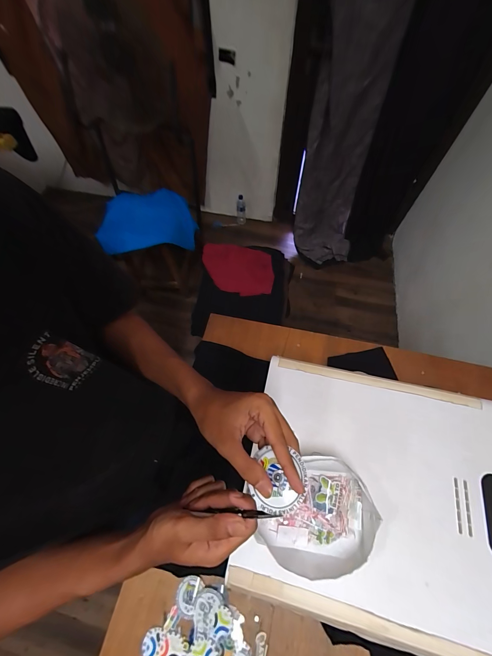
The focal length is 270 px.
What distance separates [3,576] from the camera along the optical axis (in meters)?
0.296

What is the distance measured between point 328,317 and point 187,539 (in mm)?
1651

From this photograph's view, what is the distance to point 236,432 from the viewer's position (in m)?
0.294

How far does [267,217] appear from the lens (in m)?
2.054

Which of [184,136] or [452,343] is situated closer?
[184,136]

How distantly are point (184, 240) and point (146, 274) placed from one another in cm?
45.7

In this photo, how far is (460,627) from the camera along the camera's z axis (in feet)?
1.273

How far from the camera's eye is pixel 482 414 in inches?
20.59

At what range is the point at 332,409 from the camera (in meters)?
0.547

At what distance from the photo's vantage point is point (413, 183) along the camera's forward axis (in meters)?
1.757

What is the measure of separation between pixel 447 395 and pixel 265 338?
44.1 centimetres

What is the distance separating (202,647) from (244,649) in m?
0.078

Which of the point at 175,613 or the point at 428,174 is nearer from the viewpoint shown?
the point at 175,613

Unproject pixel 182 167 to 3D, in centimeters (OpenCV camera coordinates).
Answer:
(-35.0, -88.3, 148.1)

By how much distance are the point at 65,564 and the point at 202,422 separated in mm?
218

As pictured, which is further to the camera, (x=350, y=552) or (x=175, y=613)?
(x=175, y=613)

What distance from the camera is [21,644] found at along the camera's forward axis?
1.084m

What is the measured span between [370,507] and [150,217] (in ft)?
4.812

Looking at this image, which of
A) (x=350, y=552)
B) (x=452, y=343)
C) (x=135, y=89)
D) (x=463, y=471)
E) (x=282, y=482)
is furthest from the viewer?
(x=452, y=343)

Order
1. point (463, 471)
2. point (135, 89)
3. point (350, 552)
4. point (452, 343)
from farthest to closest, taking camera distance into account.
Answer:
point (452, 343) > point (135, 89) > point (463, 471) > point (350, 552)

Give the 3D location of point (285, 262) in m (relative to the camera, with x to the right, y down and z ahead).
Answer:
(0.185, -0.307, 1.263)

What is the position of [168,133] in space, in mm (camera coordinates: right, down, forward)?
(-367, -925, 1283)

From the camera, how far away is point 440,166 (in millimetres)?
1588
